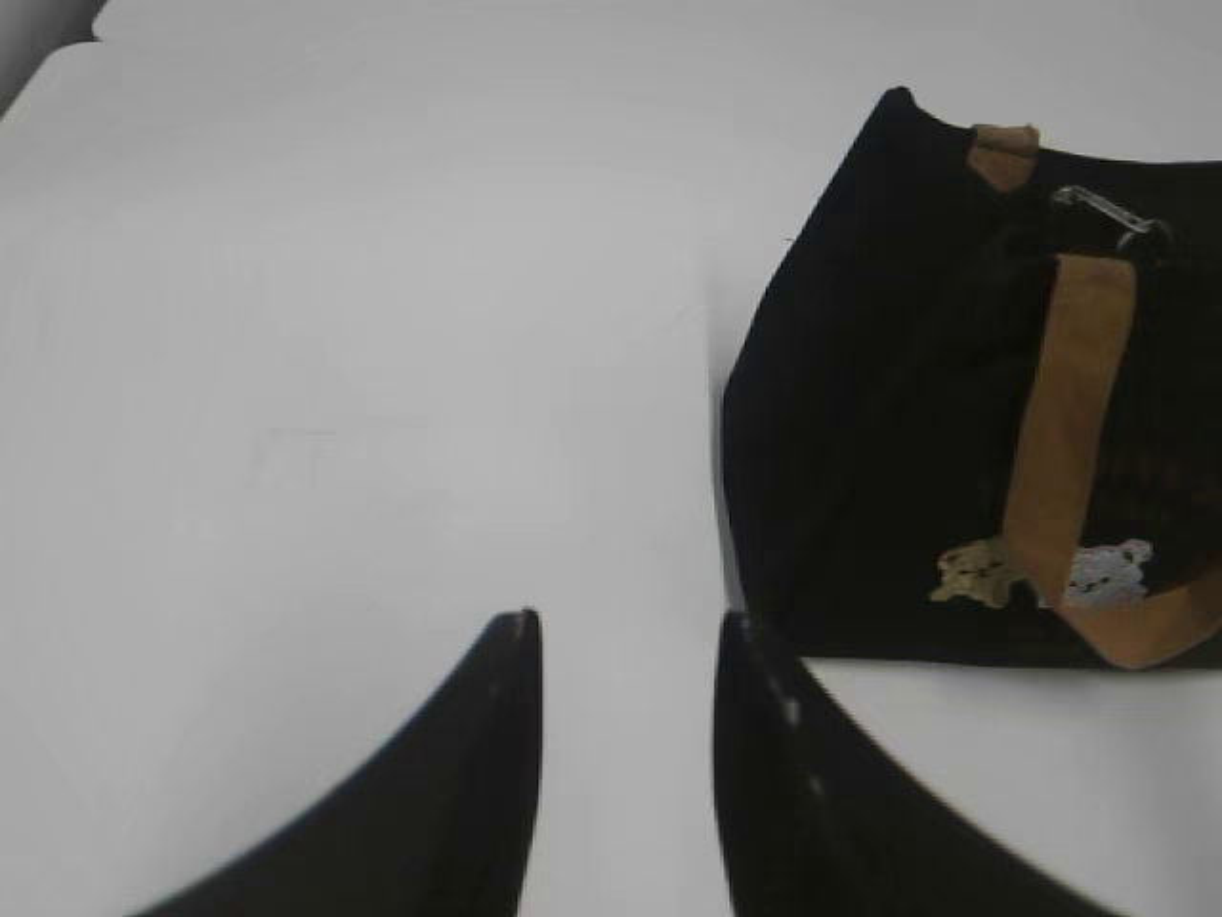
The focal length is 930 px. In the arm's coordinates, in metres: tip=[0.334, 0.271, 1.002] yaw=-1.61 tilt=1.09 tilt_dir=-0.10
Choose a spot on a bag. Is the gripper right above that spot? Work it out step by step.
Bag: at (898, 419)
Where the gripper would land: below the image
Gap right in the image ≈ 0.110 m
Gap up in the image ≈ 0.168 m
Image right, in the arm's axes = (cos(yaw), sin(yaw)) = (cos(-1.61), sin(-1.61)) = (-0.039, -0.999)
Image up, in the arm's axes = (-sin(yaw), cos(yaw)) = (0.999, -0.039)
Move = gap right * image right + gap up * image up = 0.110 * (-0.039, -0.999) + 0.168 * (0.999, -0.039) = (0.164, -0.116) m
Target = tip + move = (0.334, 0.271) + (0.164, -0.116) = (0.498, 0.155) m
Distance to move = sqrt(0.164^2 + (-0.116)^2) = 0.201 m
Lined up (within 0.02 m)? 0.201 >= 0.02, so no
